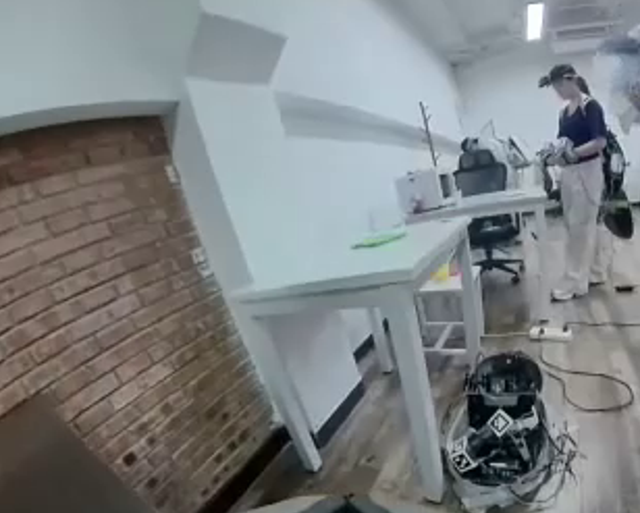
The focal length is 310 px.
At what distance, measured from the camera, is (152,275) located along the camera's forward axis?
95.7cm

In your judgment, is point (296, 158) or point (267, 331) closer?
point (267, 331)

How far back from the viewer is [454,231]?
90.7 cm

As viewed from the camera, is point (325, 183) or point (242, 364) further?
point (325, 183)

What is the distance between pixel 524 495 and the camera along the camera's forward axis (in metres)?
0.621

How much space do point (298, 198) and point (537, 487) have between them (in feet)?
4.323

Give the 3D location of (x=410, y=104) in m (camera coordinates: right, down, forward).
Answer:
(0.784, -1.406, 2.800)

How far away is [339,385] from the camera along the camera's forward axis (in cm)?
127.6

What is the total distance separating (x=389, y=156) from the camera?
254.3 cm

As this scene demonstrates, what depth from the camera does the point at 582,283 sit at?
1.729 meters

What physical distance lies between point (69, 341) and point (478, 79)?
19.530ft

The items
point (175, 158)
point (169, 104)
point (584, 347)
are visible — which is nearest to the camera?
point (169, 104)

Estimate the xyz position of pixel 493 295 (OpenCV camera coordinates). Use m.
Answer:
(1.286, 0.247, 2.134)

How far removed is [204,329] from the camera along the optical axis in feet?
3.482

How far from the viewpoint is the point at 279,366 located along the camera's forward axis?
958mm

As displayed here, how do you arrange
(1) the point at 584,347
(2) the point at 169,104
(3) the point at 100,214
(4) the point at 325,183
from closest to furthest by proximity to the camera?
(3) the point at 100,214 < (2) the point at 169,104 < (1) the point at 584,347 < (4) the point at 325,183

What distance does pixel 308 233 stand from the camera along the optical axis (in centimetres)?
129.9

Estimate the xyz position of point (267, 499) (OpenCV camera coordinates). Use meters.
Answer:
(-0.215, 0.867, 0.917)

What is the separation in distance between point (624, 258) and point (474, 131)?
11.131 feet

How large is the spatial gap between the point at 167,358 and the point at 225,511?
2.052ft

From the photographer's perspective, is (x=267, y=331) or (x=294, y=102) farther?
(x=294, y=102)

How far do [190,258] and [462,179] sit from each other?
2.541 m

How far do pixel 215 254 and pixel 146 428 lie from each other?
620mm
